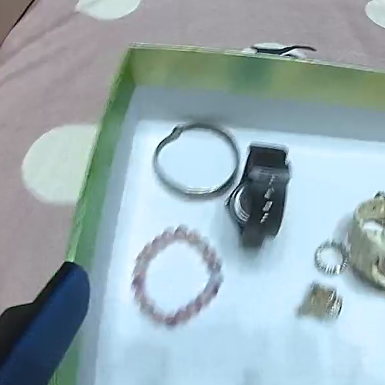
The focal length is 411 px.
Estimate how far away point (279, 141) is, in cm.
30.5
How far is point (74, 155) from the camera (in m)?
0.277
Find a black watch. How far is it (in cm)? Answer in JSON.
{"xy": [260, 202], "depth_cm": 20.8}
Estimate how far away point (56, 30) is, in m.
0.358
